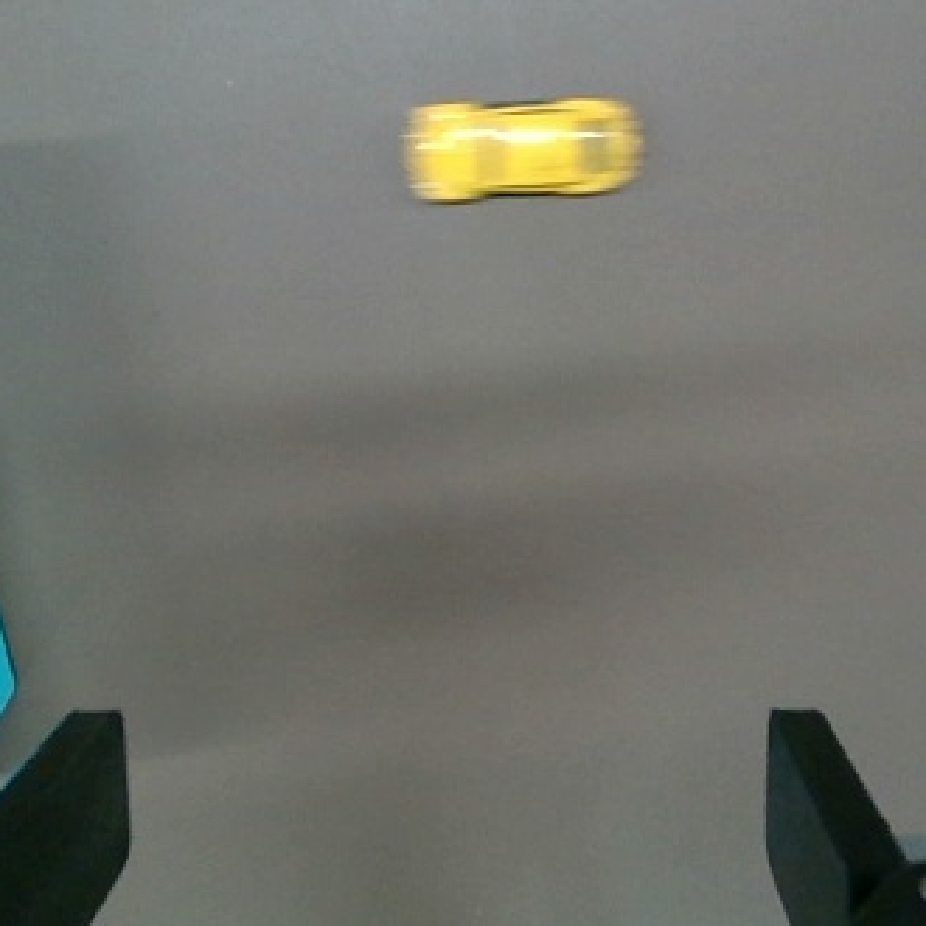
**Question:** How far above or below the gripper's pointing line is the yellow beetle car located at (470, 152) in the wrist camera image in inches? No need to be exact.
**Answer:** up by 4 inches

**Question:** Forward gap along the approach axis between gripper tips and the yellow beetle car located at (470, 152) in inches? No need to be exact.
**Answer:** about 16 inches

